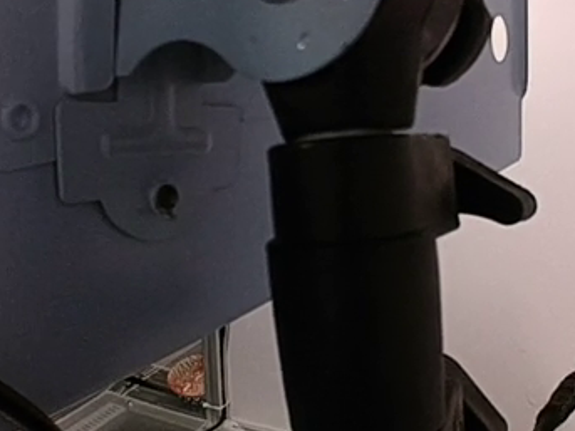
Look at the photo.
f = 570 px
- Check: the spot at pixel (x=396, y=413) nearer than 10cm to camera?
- yes
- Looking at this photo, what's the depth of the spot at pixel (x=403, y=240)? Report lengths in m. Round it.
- 0.07m
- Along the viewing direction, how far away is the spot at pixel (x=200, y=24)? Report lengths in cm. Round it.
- 7cm
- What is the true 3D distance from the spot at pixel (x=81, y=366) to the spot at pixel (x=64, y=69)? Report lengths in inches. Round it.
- 2in
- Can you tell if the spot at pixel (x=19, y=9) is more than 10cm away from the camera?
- no
